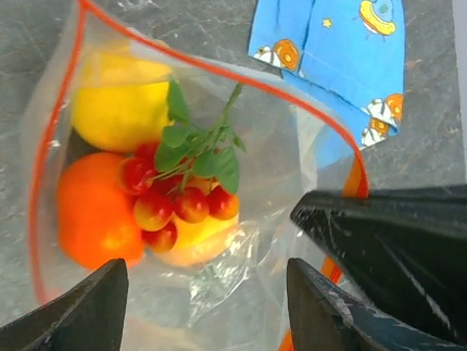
If the photo were rotated 180 degrees, would the yellow lemon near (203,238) be to the right or left of the orange fruit near (100,233)?
Answer: Left
If the gripper swept sideways toward the orange fruit near (100,233), which of its sides, right or left, would the gripper reach last, as seen from the camera?
Answer: Left
